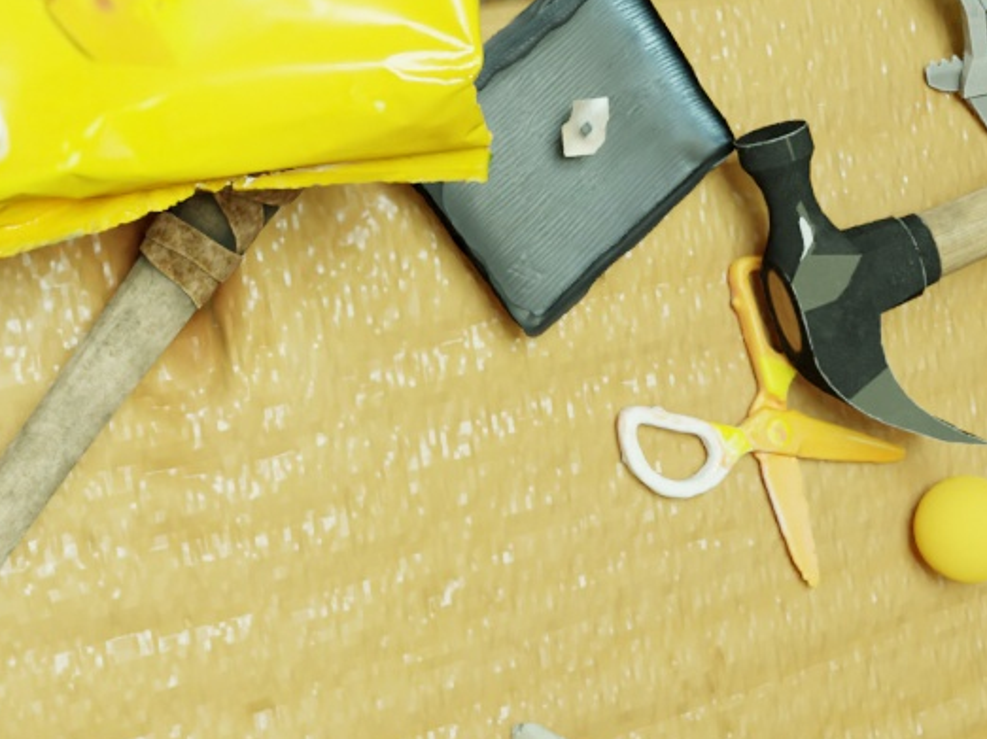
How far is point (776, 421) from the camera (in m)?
0.630
